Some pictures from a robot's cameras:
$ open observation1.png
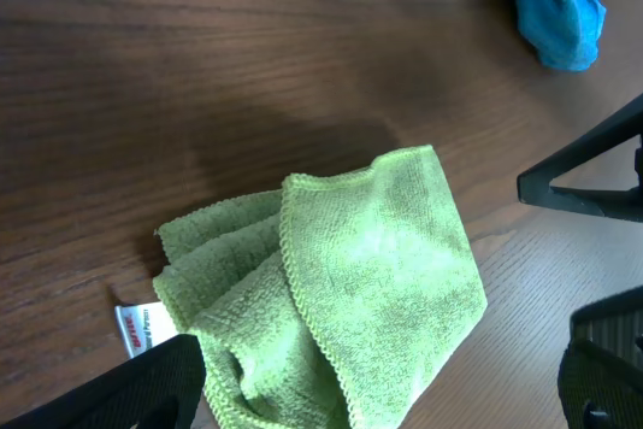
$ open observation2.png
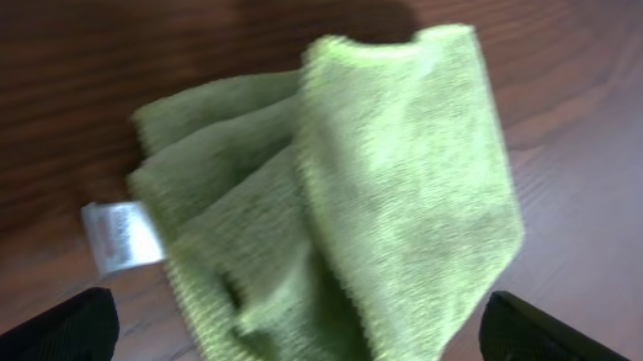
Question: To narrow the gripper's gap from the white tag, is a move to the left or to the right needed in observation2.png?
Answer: Left

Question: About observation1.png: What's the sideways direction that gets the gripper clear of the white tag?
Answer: Right

